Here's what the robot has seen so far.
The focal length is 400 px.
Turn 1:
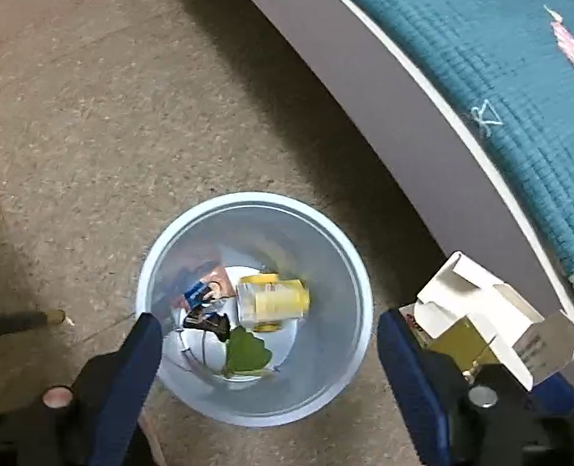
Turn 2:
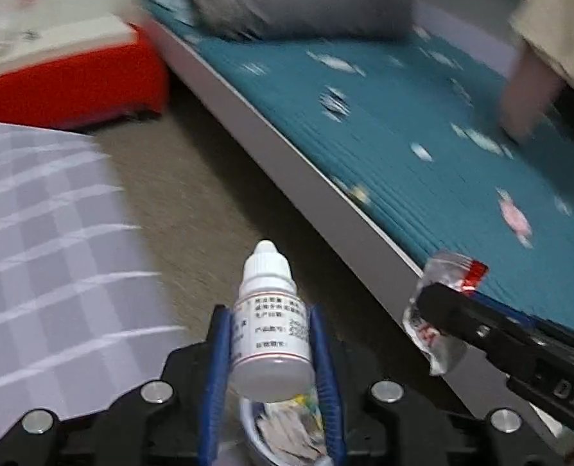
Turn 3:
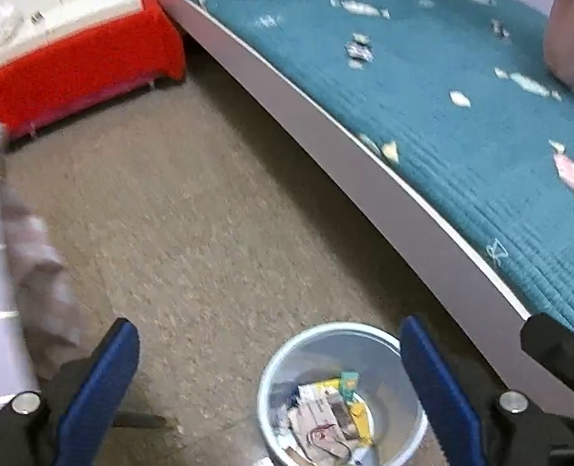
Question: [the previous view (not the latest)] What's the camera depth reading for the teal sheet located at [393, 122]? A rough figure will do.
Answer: Close to 92 centimetres.

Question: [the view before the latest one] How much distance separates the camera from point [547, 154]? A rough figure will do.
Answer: 98 centimetres from the camera.

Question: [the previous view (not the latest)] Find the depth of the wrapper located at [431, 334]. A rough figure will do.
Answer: It's 19 centimetres away.

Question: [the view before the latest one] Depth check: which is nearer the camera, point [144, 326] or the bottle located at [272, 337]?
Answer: The bottle located at [272, 337] is the nearer one.

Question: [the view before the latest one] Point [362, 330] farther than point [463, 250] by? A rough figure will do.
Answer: by 36 centimetres

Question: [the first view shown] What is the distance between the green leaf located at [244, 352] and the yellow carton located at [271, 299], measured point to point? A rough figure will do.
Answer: I'd say 12 centimetres.

